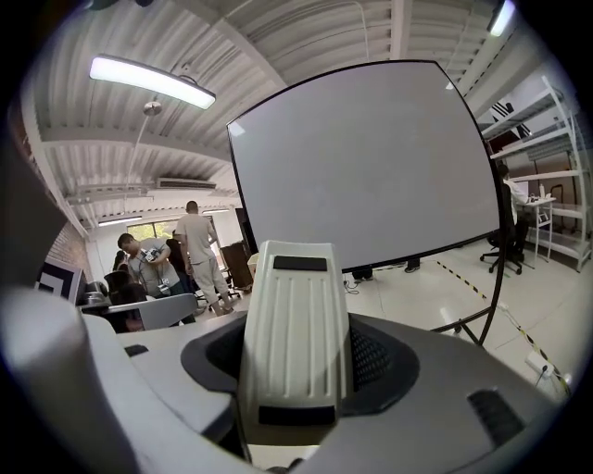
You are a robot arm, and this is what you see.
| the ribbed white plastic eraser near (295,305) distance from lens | 7.5 cm |
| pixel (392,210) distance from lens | 44.1 cm |
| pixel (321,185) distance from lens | 50.4 cm |
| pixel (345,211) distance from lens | 49.3 cm |
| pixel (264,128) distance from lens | 53.1 cm |
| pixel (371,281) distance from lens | 211.2 cm |
